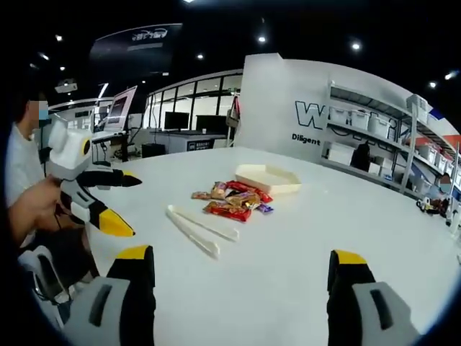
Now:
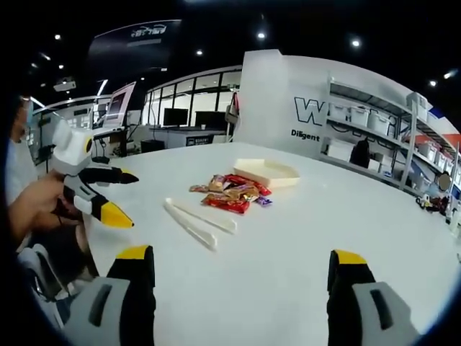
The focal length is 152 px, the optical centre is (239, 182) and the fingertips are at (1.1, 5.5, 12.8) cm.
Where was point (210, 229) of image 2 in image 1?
[212, 237]
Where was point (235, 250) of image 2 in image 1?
[237, 258]
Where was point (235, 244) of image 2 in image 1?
[238, 251]
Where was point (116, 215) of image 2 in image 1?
[116, 224]
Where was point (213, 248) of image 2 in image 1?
[215, 256]
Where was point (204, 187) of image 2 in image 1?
[205, 194]
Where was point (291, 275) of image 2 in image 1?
[292, 281]
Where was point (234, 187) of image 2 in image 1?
[236, 194]
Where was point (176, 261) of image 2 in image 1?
[179, 269]
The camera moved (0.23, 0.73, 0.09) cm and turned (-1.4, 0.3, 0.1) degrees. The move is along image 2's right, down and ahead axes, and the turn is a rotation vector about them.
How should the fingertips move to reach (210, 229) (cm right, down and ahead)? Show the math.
Match in image 1: (212, 237)
Lens distortion: small
Corrected for the turn = (212, 237) rotated by (1.4, -0.3, -0.1) degrees = (212, 233)
Disparity in y = 233 - 229 = 4 px, too small to triangulate
Depth by eye ≈ 21.7 cm
Right of the camera ≈ -4.4 cm
Down from the camera ≈ 7.1 cm
Offset = (right, down, depth) - fingertips = (-4.4, 7.1, 21.7) - (1.1, 5.5, 12.8) = (-5.5, 1.6, 8.9) cm
Would closing now pinch that exact spot? no
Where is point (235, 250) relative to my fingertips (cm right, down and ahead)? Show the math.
Match in image 1: (237, 258)
Lens distortion: small
Corrected for the turn = (237, 258) rotated by (1.4, -0.3, -0.1) degrees = (236, 253)
Disparity in y = 253 - 250 = 3 px, too small to triangulate
Depth by eye ≈ 18.4 cm
Right of the camera ≈ -0.6 cm
Down from the camera ≈ 8.9 cm
Offset = (right, down, depth) - fingertips = (-0.6, 8.9, 18.4) - (1.1, 5.5, 12.8) = (-1.7, 3.4, 5.6) cm
Would closing now pinch that exact spot? no
